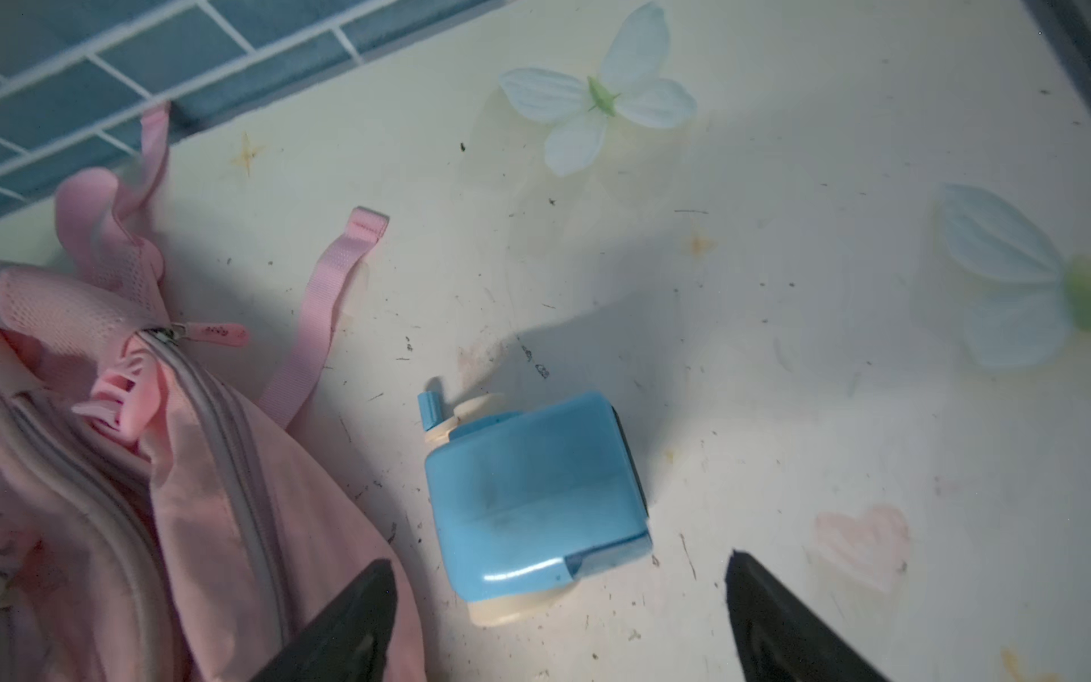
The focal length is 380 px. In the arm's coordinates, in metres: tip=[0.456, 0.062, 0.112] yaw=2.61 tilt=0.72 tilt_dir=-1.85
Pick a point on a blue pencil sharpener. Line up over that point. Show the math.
Blue pencil sharpener: pixel (532, 496)
Going straight down, the gripper lands at: (576, 538)
Offset right in the picture ~ -0.016 m
Offset up in the picture ~ 0.013 m
Picture right, in the arm's axes = (cos(yaw), sin(yaw)) = (cos(2.61), sin(2.61)) = (-0.862, 0.507)
Picture up, in the arm's axes = (-sin(yaw), cos(yaw)) = (-0.507, -0.862)
Move = offset right * picture right + offset up * picture up = -0.016 * (-0.862, 0.507) + 0.013 * (-0.507, -0.862) = (0.007, -0.019) m
New position = tip + move = (0.456, 0.062) + (0.007, -0.019) = (0.463, 0.043) m
Distance to move = sqrt(0.007**2 + (-0.019)**2) = 0.02025 m
Lined up before moving (within 0.02 m)? 0.02025 >= 0.02, so no
